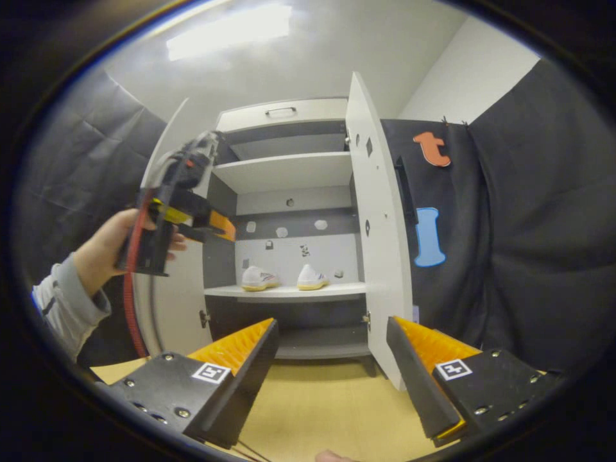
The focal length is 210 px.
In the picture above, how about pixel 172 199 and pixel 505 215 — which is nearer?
pixel 172 199

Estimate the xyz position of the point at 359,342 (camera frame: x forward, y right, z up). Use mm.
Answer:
(489, 136, -362)

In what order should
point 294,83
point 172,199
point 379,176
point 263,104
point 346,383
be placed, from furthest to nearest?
point 294,83 > point 263,104 > point 346,383 > point 379,176 > point 172,199

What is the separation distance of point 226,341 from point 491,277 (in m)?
1.255

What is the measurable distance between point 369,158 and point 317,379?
682 millimetres

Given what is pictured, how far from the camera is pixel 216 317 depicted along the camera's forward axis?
1.845 feet

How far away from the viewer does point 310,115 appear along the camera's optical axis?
0.632 m

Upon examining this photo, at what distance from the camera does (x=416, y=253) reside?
84.8cm

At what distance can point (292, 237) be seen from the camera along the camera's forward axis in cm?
84.7

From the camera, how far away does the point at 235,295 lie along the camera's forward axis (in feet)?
1.681

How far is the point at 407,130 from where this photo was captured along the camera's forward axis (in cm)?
98.1

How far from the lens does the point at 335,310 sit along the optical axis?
0.726 metres

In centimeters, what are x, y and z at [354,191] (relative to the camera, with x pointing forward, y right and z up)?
(70.6, 16.4, 16.1)

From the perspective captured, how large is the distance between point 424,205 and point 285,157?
701mm

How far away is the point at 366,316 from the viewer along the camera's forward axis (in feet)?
1.557

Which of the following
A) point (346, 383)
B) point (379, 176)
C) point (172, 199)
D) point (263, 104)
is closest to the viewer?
point (172, 199)

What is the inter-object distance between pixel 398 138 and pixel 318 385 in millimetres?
1317

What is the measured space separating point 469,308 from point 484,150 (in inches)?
42.45

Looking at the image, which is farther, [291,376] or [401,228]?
[291,376]

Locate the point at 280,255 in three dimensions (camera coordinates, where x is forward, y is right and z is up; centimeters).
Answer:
(83.8, -11.4, -11.2)

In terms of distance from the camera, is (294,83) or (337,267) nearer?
(337,267)

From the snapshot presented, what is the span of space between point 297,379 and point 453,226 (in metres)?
1.016

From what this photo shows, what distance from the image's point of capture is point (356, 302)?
0.728m
